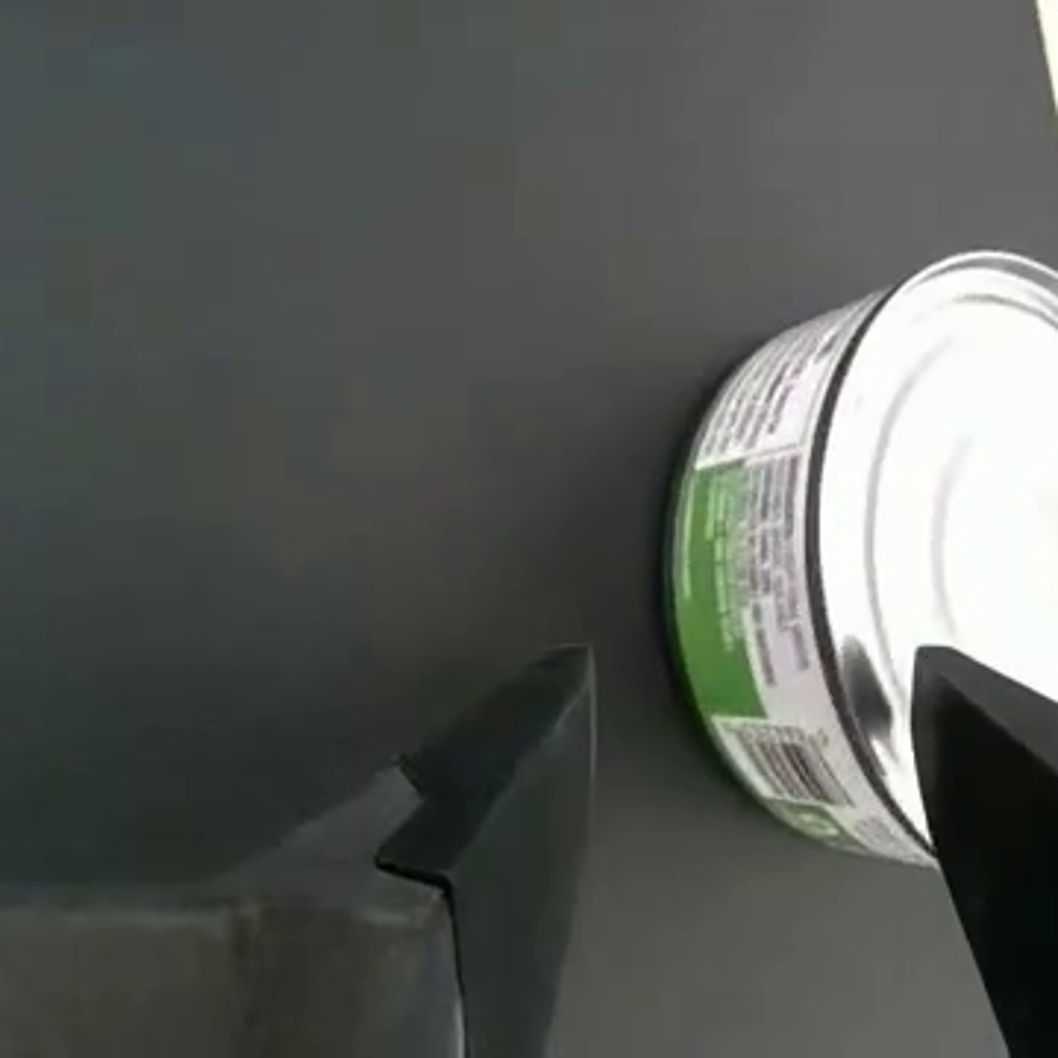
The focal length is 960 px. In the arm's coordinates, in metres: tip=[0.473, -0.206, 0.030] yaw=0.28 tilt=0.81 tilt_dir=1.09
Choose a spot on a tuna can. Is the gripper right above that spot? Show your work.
Tuna can: at (947, 559)
Spot straight below the gripper: (622, 710)
Error right in the image ≈ 0.027 m
Error up in the image ≈ 0.019 m
Image right, in the arm's axes = (cos(yaw), sin(yaw)) = (cos(0.28), sin(0.28)) = (0.961, 0.276)
Image up, in the arm's axes = (-sin(yaw), cos(yaw)) = (-0.276, 0.961)
Move = error right × image right + error up × image up = 0.027 × (0.961, 0.276) + 0.019 × (-0.276, 0.961) = (0.021, 0.026) m
New position = tip + move = (0.473, -0.206) + (0.021, 0.026) = (0.494, -0.180) m
Distance to move = √(0.021² + 0.026²) = 0.033 m
Lined up (within 0.02 m)? 0.033 ≥ 0.02, so no
